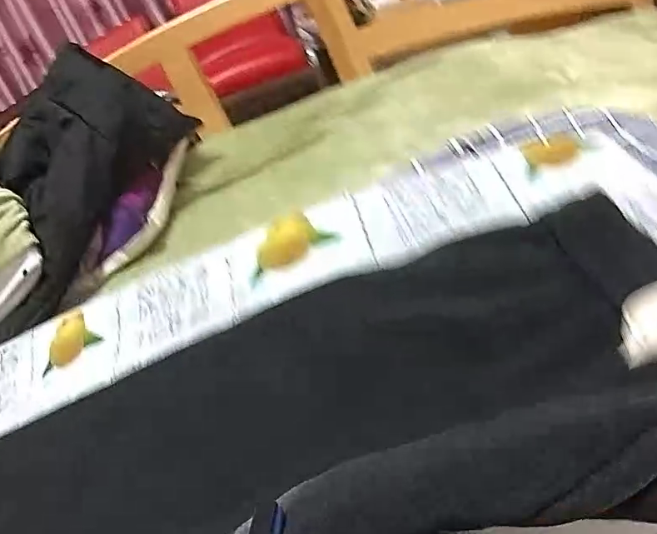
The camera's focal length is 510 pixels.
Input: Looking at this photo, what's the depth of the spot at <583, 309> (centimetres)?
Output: 24.6
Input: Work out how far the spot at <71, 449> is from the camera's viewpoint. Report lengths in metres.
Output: 0.328
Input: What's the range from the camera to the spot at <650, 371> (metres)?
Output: 0.192
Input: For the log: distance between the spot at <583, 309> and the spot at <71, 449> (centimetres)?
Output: 35.3
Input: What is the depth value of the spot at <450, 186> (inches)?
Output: 16.3
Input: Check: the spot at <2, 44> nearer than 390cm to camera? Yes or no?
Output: yes
